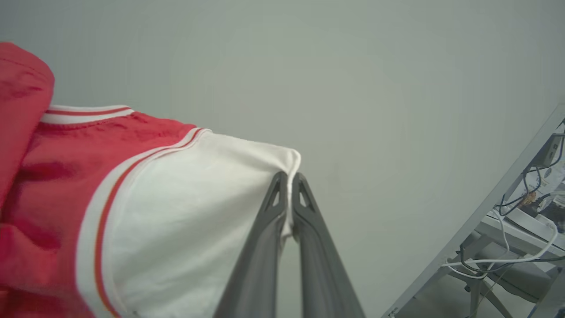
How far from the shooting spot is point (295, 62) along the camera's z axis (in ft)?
1.236

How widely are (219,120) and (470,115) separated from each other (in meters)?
0.438

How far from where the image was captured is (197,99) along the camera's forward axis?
420mm

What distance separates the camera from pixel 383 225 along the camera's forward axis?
17.46 inches

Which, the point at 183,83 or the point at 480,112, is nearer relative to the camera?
the point at 480,112

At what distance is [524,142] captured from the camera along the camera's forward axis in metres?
0.332

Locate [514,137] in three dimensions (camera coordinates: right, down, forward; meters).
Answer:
(0.379, -0.036, 0.335)

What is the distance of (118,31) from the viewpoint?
39.2 centimetres

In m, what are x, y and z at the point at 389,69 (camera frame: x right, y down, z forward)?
(0.176, -0.145, 0.346)

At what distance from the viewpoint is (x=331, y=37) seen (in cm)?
35.2

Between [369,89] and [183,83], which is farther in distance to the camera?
[183,83]

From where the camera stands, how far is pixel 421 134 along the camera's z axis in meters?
0.368

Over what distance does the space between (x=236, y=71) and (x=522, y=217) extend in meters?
0.746

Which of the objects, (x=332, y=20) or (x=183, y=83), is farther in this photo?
(x=183, y=83)

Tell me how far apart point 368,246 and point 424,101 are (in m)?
0.305

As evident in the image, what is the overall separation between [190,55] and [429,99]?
424 millimetres

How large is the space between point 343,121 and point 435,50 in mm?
175

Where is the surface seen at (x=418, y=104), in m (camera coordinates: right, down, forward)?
(0.227, -0.091, 0.353)

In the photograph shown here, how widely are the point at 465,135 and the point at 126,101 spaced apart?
0.630 metres

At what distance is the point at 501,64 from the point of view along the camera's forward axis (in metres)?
0.322

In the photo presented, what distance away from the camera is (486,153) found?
1.130ft
